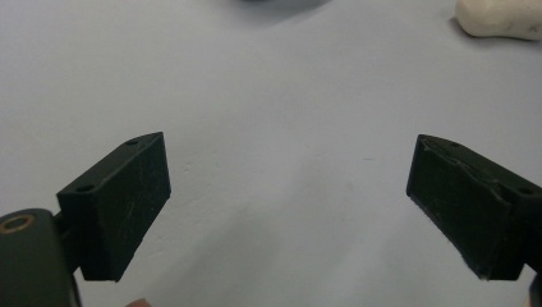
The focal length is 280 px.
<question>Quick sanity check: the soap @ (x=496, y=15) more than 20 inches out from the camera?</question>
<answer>no</answer>
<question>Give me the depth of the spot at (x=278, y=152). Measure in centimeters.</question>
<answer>16.9 centimeters</answer>
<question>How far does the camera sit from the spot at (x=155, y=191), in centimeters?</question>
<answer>9.1 centimeters</answer>
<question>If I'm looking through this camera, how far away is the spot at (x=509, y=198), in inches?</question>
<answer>2.5 inches</answer>
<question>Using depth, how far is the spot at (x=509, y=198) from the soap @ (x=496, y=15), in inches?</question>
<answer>10.3 inches</answer>
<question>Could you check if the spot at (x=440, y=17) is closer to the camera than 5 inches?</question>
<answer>no</answer>
